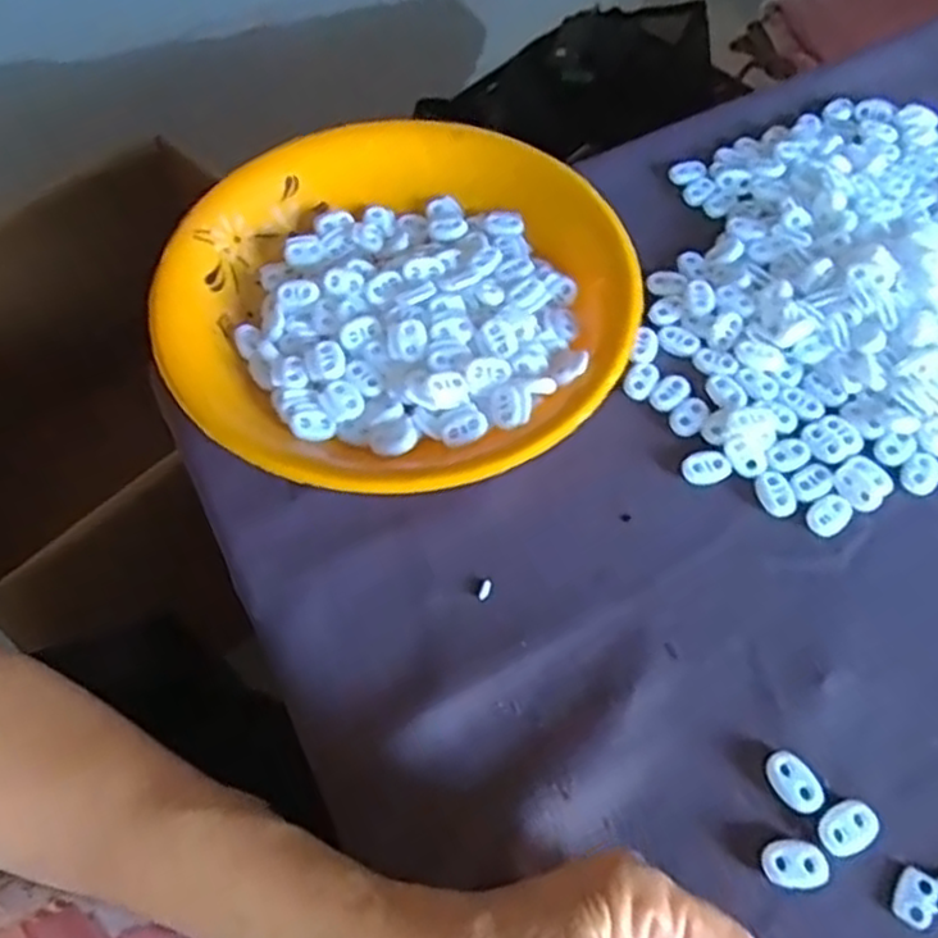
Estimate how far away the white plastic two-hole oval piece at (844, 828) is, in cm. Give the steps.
Endpoints: (816, 828), (880, 828)
True span ~ 2.4 cm
Apparent span = 880 - 816 = 64 px
Focal length ~ 870 px
Distance = focal length * true span / apparent span = 870 * 2.4 / 64 = 32.6 cm
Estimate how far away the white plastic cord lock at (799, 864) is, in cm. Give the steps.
Endpoints: (760, 864), (829, 865)
True span ~ 2.6 cm
Apparent span = sqrt((829 - 760)**2 + (865 - 864)**2) = 69 px
Distance = focal length * true span / apparent span = 870 * 2.6 / 69 = 32.8 cm
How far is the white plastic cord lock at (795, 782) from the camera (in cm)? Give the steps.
Endpoints: (769, 755), (820, 809)
True span ~ 2.9 cm
Apparent span = sqrt((820 - 769)**2 + (809 - 755)**2) = 74 px
Distance = focal length * true span / apparent span = 870 * 2.9 / 74 = 34.1 cm
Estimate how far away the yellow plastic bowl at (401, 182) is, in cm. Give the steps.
Endpoints: (148, 307), (641, 307)
True span ~ 25.8 cm
Apparent span = 641 - 148 = 493 px
Distance = focal length * true span / apparent span = 870 * 25.8 / 493 = 45.5 cm
